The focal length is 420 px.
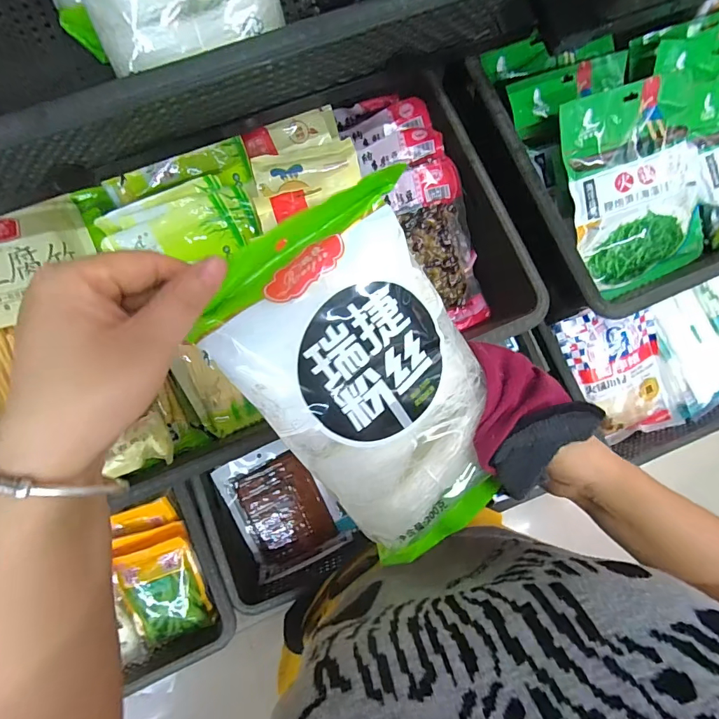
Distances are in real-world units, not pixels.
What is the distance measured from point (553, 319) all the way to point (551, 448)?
0.38 meters

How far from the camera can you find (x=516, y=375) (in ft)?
0.99

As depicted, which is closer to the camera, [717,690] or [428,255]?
[717,690]

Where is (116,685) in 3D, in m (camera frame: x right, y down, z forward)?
(-0.137, 0.183, 0.237)

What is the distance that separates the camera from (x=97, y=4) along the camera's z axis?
0.30 m

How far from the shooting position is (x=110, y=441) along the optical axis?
181 millimetres

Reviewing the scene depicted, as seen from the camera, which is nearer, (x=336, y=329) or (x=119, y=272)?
(x=119, y=272)

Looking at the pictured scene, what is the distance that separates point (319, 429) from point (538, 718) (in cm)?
16.2

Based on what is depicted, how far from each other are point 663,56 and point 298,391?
0.67 meters

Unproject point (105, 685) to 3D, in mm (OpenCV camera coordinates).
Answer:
(-137, 176, 228)

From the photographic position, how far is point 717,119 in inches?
21.98

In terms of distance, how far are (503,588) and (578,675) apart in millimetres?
66

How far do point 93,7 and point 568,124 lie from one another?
0.46 m

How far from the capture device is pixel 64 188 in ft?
1.20

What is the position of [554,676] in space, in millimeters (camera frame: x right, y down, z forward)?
(89, 144, 192)

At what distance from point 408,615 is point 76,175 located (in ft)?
1.40

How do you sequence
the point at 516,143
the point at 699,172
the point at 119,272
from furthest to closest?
1. the point at 699,172
2. the point at 516,143
3. the point at 119,272

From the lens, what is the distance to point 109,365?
0.566ft

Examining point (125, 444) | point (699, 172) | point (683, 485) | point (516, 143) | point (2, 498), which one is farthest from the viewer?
point (683, 485)

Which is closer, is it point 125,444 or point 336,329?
point 336,329

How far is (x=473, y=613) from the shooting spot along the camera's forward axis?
23.7 centimetres

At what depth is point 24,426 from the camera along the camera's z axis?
0.16m

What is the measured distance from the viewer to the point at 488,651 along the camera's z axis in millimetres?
210
